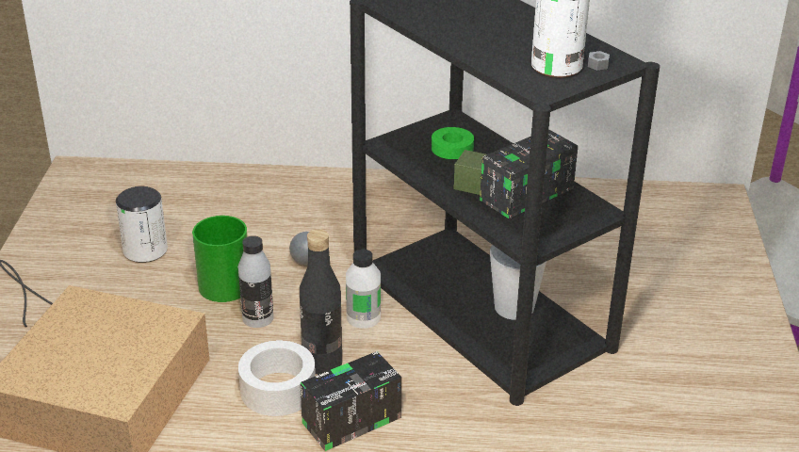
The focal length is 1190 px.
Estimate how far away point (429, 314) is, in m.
1.862
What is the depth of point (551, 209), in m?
1.687
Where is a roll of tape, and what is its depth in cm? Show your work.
Pixel: (271, 363)
Opposite edges: (239, 378), (307, 378)
Apparent size = 307 - 239 = 68 px
Real size ≈ 9.6 cm
Distance from the camera = focal length · real size / apparent size = 1190 · 9.6 / 68 = 168.0 cm
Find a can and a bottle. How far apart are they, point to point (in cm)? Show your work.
Can: at (141, 224), depth ≈ 194.1 cm
Bottle: at (255, 284), depth ≈ 180.3 cm
Gap in the image plane ≈ 22.2 cm
Depth gap = 194.1 - 180.3 = 13.8 cm
Straight-line distance = √(gap in the image plane² + depth gap²) = √(22.2² + 13.8²) = 26.1 cm
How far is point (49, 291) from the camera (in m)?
1.922
